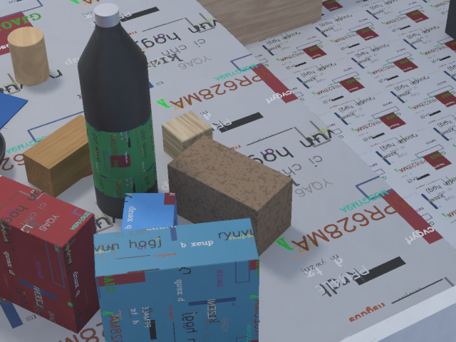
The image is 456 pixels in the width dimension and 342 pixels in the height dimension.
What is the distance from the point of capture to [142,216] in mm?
1239

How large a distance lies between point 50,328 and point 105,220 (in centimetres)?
19.6

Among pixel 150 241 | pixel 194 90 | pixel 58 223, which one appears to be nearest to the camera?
pixel 150 241

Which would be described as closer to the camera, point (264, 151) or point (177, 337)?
point (177, 337)

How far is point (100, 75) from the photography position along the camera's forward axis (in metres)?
1.19

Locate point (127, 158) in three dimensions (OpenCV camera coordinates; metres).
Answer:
(-0.132, -0.016, 1.273)

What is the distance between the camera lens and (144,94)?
123.1cm

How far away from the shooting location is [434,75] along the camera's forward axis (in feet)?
8.77

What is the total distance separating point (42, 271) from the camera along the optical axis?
114.5 centimetres

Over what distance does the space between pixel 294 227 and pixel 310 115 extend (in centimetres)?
25.1

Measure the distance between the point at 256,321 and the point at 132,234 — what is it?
16.8cm

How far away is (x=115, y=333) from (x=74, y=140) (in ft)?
1.39

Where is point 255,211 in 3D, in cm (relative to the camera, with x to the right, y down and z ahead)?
(3.5, 5.2, 123.1)

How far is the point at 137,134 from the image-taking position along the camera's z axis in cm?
125.6

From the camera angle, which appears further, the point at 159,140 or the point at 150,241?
the point at 159,140

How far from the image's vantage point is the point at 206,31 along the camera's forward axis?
5.556 feet

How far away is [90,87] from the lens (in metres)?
1.21
